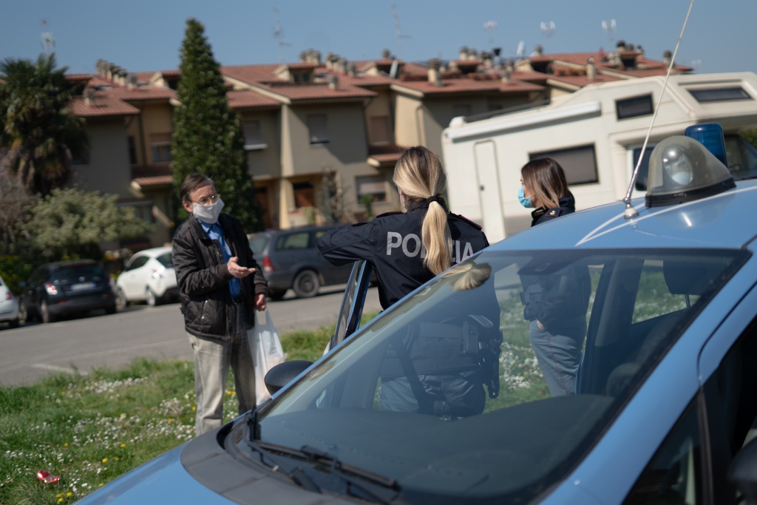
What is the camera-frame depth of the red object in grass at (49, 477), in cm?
458.6
